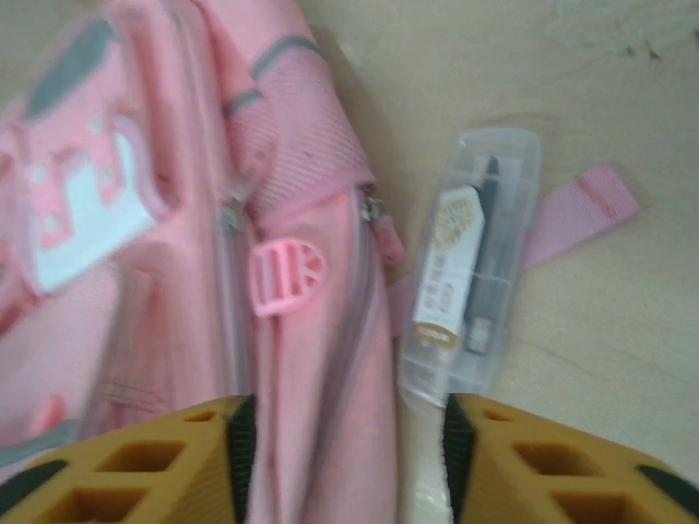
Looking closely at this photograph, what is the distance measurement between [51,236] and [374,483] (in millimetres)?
226

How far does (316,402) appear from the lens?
18.9 centimetres

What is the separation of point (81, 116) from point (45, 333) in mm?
132

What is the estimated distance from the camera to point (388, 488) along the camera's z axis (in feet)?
0.67

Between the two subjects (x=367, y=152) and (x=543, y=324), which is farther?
(x=367, y=152)

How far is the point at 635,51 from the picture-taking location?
0.600 feet

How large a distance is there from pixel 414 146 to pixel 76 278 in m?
0.20

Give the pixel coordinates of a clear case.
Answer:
(470, 284)

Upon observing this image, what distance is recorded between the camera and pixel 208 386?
192 millimetres

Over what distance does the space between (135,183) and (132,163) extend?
1.2 cm

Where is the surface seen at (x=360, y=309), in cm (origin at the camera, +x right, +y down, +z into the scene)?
(0.6, 2.3, 19.9)

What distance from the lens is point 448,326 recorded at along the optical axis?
0.646 feet

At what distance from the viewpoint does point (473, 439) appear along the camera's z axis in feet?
0.24

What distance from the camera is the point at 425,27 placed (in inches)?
9.22

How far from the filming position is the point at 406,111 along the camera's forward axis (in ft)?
0.77

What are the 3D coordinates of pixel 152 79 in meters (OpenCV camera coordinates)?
(-0.110, -0.102, 0.241)

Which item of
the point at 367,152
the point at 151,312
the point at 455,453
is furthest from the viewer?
the point at 367,152

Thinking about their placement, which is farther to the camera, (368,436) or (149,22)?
(149,22)
